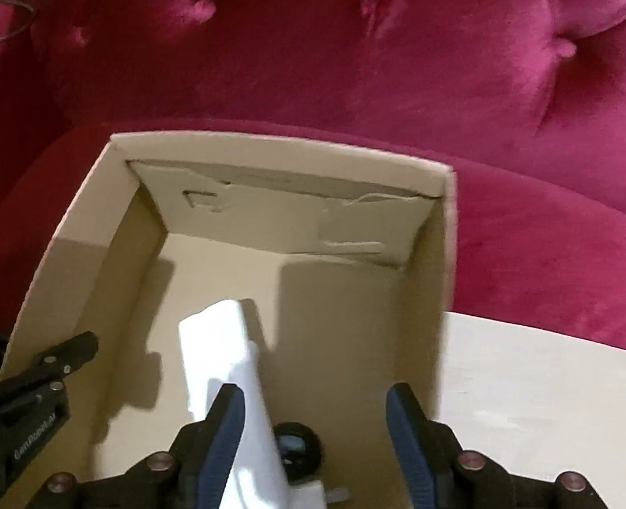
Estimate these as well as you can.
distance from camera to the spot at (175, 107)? 396 mm.
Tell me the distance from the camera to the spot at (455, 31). 253 mm.
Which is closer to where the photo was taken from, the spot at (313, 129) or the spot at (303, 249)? The spot at (303, 249).
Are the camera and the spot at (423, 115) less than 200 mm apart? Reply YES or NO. NO.
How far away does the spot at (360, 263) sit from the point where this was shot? 274 mm.
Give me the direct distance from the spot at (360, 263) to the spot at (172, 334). 154 mm.
